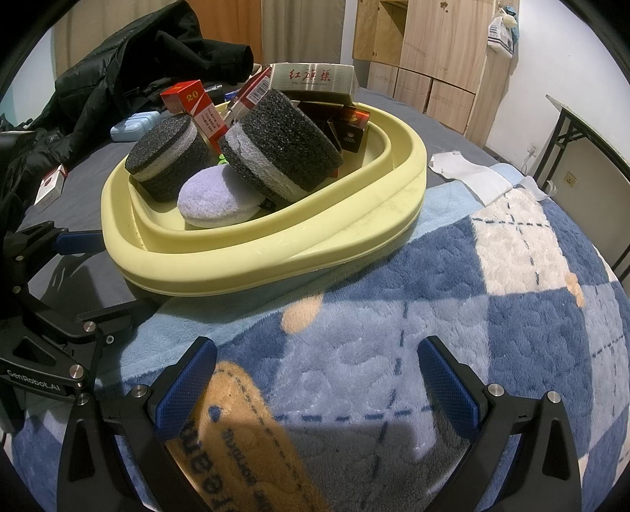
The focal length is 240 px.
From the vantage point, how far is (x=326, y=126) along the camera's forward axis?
0.585 feet

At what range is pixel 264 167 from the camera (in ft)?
0.392

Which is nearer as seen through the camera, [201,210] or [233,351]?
[233,351]

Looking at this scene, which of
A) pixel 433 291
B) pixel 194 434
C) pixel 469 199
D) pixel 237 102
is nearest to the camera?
pixel 194 434

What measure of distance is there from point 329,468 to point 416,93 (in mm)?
2037

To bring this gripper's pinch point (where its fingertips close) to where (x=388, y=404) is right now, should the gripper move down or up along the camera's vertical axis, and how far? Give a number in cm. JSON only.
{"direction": "down", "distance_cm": 2.1}

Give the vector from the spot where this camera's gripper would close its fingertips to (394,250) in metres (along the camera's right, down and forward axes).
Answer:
(0.043, -0.047, 0.002)

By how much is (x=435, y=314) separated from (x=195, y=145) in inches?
8.03

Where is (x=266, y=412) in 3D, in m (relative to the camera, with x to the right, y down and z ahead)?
(-0.021, 0.060, 0.087)

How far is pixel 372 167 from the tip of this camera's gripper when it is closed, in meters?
0.108

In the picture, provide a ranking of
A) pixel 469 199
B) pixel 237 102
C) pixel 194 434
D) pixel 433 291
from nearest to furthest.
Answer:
pixel 194 434, pixel 433 291, pixel 469 199, pixel 237 102

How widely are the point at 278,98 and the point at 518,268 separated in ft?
0.603

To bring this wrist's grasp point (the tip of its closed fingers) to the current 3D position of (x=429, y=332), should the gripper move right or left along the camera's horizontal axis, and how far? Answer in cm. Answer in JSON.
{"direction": "right", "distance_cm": 5.4}

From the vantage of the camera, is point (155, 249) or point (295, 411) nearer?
point (295, 411)

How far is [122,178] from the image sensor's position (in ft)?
0.487

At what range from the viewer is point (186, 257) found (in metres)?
0.094

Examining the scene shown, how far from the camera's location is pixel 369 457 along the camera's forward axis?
0.242 ft

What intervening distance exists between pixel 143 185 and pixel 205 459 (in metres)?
0.194

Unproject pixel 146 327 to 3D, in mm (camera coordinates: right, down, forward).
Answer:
(-94, 32, 107)

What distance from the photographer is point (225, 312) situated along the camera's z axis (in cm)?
11.4

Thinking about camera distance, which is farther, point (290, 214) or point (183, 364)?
point (290, 214)

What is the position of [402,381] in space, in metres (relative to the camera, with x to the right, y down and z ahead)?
(0.038, 0.050, 0.095)

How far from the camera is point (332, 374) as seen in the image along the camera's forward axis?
3.82 inches

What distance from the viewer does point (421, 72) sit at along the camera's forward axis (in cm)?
120.0

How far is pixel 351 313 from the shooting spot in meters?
0.112

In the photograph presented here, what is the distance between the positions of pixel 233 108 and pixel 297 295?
20.0 centimetres
